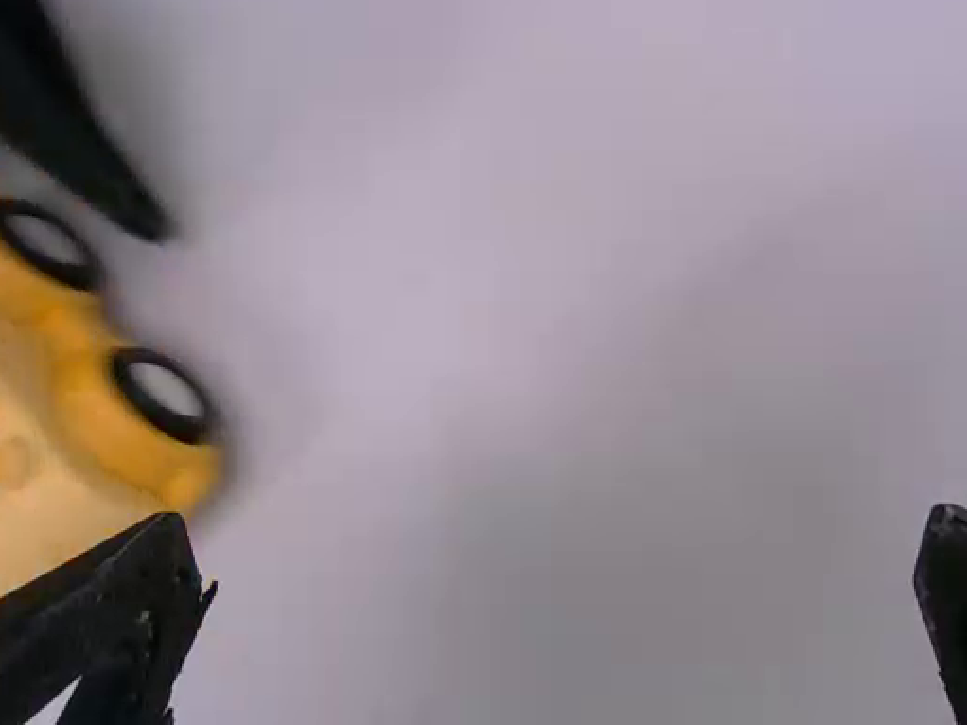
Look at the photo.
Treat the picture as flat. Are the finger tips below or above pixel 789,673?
above

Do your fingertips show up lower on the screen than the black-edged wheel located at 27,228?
yes

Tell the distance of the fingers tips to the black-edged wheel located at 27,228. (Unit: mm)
147 millimeters

